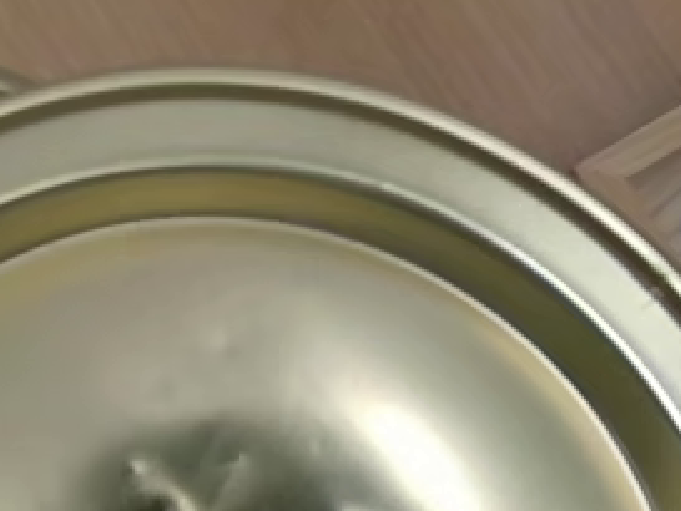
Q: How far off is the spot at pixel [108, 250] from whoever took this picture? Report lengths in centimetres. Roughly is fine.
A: 14cm.
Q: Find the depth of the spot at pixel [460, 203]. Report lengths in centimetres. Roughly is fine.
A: 14cm.
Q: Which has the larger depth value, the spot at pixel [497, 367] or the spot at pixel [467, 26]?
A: The spot at pixel [467, 26].
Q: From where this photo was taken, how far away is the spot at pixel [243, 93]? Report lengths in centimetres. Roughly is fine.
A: 14cm.
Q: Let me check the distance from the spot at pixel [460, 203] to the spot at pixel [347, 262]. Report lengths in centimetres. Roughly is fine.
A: 2cm.
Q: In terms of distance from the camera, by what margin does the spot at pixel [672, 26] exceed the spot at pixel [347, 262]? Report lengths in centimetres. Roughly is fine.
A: 10cm.
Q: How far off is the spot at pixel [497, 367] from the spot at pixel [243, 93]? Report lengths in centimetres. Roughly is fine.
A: 5cm.
